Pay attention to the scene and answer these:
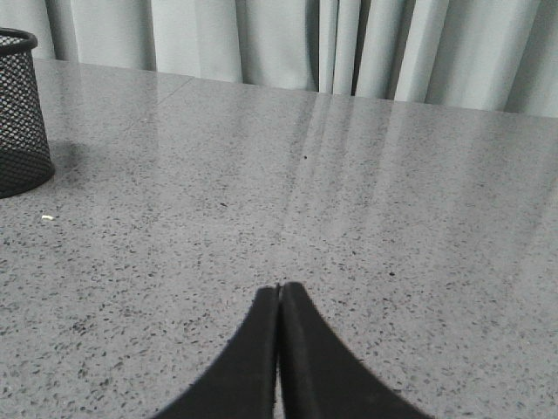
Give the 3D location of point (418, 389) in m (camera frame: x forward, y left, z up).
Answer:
(0.186, -0.059, -0.082)

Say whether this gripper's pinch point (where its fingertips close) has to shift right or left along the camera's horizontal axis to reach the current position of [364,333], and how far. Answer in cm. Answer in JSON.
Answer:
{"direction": "right", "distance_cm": 4.0}

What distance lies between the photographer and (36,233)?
0.851 feet

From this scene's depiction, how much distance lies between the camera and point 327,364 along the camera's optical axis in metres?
0.075

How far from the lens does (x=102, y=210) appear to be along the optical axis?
28.8 centimetres

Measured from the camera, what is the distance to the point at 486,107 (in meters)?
0.615

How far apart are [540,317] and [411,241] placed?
0.085 m

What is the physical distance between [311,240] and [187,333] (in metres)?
0.107

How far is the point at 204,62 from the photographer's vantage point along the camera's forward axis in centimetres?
61.3

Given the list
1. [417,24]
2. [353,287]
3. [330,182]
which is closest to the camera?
[353,287]

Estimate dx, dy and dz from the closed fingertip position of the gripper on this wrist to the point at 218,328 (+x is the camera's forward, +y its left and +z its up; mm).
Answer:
(89, 31, -30)

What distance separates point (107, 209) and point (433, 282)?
0.214 m

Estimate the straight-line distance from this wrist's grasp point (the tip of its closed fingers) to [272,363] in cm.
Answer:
4.1

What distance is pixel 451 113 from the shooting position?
581 mm

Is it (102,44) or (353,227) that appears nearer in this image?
(353,227)

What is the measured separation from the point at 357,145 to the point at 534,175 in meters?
0.170

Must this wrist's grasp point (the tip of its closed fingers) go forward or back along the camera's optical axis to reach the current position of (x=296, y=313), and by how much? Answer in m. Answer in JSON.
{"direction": "back", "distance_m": 0.023}

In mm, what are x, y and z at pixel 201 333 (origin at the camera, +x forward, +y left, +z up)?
(202, 38, -63)

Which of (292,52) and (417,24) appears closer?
(417,24)

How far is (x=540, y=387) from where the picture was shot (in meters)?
0.193

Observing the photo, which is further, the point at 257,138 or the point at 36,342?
the point at 257,138

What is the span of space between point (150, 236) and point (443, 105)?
521 millimetres

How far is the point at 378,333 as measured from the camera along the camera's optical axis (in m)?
0.212

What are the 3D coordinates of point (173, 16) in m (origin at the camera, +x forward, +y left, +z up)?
(0.594, 0.151, 0.254)

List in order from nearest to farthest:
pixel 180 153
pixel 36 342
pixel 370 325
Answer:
pixel 36 342, pixel 370 325, pixel 180 153

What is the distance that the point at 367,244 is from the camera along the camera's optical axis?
280 mm

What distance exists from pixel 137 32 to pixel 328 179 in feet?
1.392
